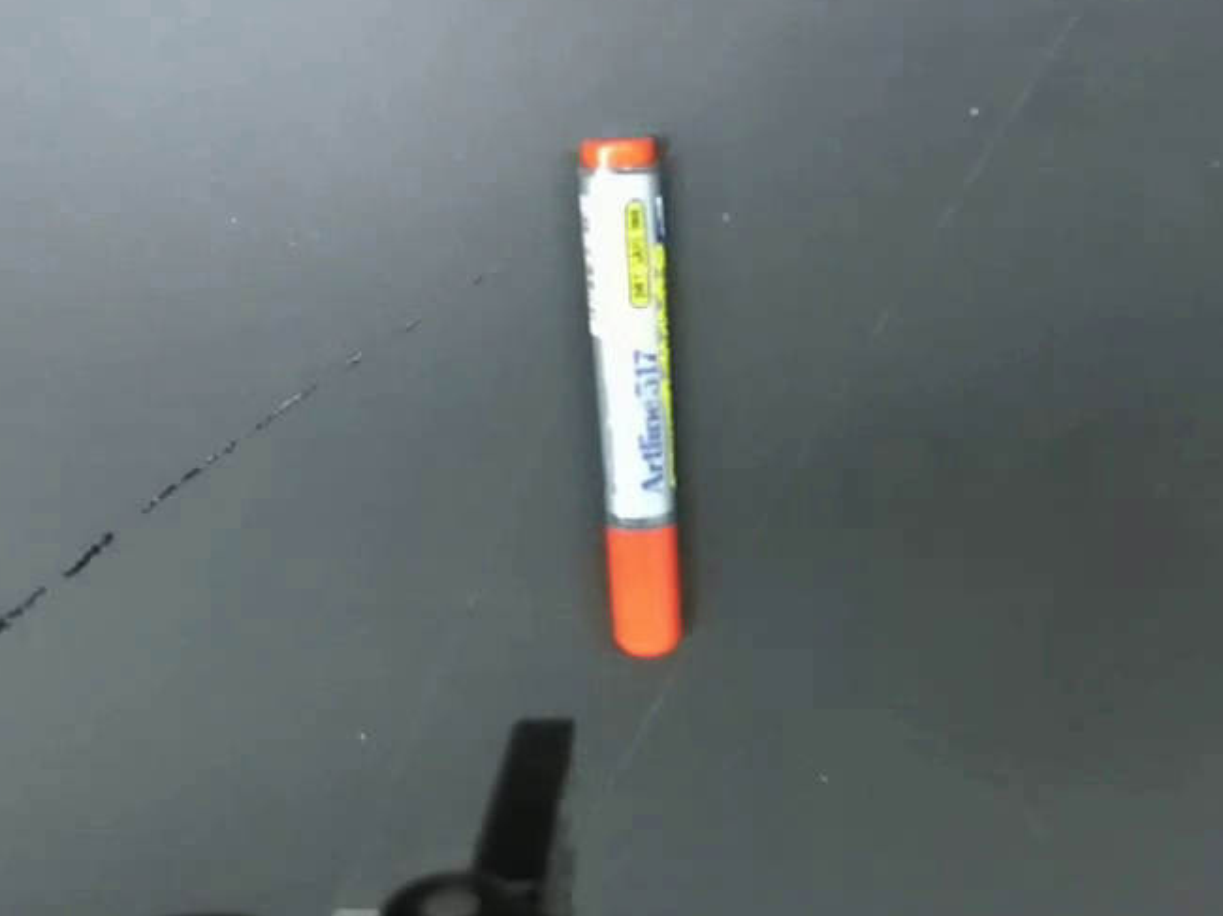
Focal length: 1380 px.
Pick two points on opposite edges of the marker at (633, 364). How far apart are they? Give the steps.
True size ≈ 12.9 cm
Edges: (617, 140), (655, 655)
Apparent size = sqrt((655 - 617)^2 + (655 - 140)^2) = 516 px
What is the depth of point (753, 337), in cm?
34.6
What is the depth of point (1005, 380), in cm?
35.3
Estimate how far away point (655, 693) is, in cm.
38.4
